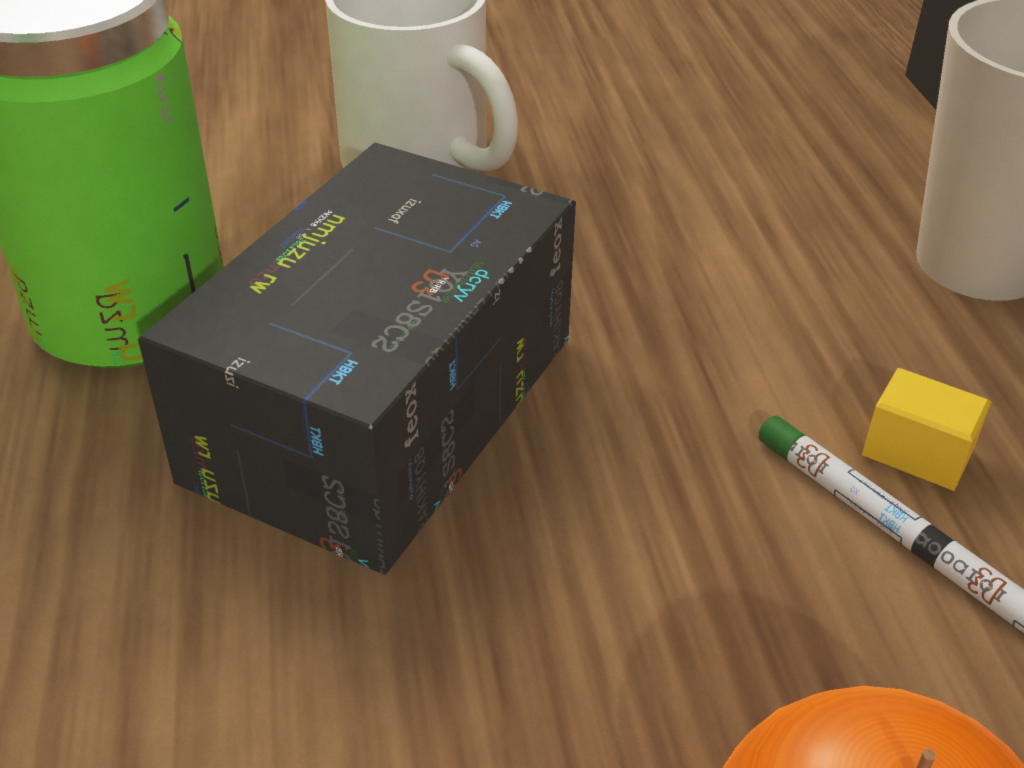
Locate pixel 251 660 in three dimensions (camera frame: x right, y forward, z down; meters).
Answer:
(-0.076, 0.351, 0.080)

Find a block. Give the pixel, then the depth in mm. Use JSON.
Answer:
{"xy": [925, 428], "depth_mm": 395}

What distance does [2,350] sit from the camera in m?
0.46

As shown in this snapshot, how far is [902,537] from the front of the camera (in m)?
0.38

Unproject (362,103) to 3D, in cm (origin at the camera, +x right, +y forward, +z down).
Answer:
(-6.4, 51.5, -11.9)

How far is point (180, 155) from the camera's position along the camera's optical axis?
409 mm

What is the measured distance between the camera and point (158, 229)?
413 millimetres

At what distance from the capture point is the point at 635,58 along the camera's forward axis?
0.64m

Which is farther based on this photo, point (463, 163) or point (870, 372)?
point (463, 163)

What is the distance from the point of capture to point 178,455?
391mm

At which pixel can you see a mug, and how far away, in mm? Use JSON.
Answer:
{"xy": [419, 81], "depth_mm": 503}

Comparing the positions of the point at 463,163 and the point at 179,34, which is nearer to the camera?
the point at 179,34

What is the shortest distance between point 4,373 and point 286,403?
15.8cm

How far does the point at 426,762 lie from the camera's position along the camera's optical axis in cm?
32.7

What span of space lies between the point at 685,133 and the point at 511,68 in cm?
10.6

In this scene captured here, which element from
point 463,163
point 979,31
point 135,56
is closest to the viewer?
point 135,56

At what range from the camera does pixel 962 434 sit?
1.279 ft

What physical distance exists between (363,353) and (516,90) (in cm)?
29.5

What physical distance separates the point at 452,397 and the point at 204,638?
0.10m
